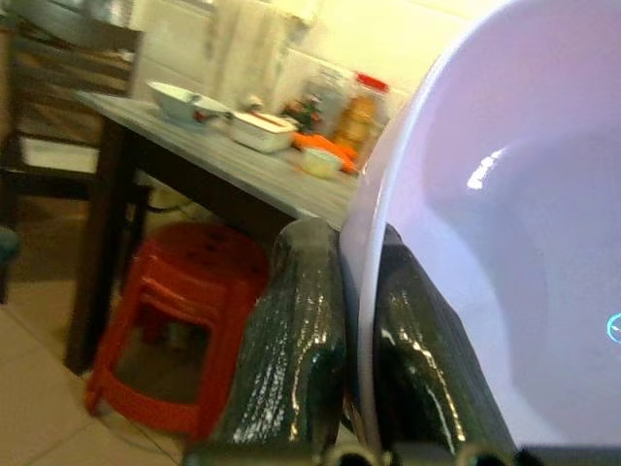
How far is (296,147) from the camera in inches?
40.54

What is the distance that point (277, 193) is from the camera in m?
0.613

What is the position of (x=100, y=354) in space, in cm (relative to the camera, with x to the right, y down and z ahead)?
(-47.8, 29.4, 90.4)

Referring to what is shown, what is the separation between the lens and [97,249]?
887 mm

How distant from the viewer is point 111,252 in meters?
0.902

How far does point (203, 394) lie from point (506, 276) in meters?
0.884

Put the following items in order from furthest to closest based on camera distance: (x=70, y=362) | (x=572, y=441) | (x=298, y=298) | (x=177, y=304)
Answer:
(x=70, y=362), (x=177, y=304), (x=572, y=441), (x=298, y=298)

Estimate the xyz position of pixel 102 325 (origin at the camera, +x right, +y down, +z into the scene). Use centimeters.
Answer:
(-51.0, 24.4, 97.5)

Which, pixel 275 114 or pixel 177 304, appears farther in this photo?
pixel 275 114

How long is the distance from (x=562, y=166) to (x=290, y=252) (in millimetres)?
102

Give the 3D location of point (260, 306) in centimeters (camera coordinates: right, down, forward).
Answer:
(-0.8, 1.3, 6.4)

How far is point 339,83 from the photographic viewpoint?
3.941 feet

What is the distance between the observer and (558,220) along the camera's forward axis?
12.9 cm

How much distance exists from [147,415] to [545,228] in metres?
0.964

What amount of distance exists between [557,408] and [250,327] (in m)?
0.117

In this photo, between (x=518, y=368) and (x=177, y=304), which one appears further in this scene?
(x=177, y=304)

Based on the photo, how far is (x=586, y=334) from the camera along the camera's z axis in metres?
0.128

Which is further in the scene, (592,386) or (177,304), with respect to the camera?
(177,304)

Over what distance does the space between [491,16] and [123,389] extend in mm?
999

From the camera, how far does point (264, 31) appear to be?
1.269 metres

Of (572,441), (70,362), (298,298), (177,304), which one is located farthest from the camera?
(70,362)

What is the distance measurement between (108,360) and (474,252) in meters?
0.957

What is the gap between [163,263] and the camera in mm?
823
